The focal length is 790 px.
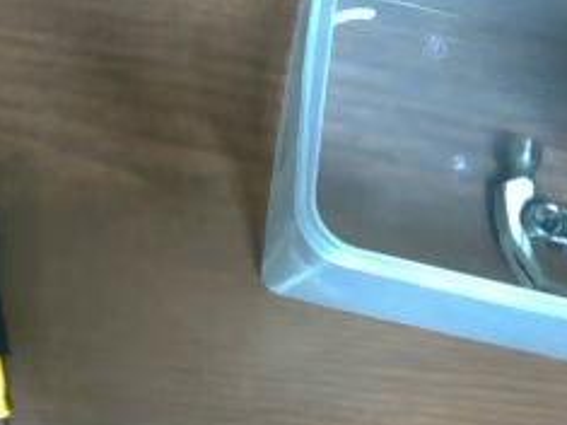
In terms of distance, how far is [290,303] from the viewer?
1.143 ft

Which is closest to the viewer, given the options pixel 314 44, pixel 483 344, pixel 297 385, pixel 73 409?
pixel 314 44

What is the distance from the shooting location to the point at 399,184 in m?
0.38

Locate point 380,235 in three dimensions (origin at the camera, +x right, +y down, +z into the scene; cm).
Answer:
(4.1, 1.0, 36.7)

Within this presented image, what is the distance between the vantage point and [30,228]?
0.33 m

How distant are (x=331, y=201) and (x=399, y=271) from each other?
111 mm

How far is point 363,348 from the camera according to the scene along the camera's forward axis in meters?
0.35

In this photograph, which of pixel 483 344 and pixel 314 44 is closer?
pixel 314 44

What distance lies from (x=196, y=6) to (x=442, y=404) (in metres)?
0.21

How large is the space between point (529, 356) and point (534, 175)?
84 mm

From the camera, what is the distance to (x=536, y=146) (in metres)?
0.40

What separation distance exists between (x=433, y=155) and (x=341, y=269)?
0.14 meters

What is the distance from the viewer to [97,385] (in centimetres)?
31.4

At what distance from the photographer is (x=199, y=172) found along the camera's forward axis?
14.05 inches

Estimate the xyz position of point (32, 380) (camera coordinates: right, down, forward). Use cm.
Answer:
(-10.2, 6.9, 30.8)

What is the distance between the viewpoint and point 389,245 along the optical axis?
14.44 inches

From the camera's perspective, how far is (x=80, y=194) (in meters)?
0.34

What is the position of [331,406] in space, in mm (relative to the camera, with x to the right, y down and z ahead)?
(19, 81, 339)

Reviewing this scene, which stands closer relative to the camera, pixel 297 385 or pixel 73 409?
pixel 73 409

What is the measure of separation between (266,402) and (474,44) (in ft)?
0.68

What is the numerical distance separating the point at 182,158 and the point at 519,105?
0.550ft

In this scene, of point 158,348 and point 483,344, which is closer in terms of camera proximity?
point 158,348

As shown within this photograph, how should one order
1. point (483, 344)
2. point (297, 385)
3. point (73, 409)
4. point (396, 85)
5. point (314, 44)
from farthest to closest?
point (396, 85) > point (483, 344) > point (297, 385) > point (73, 409) > point (314, 44)
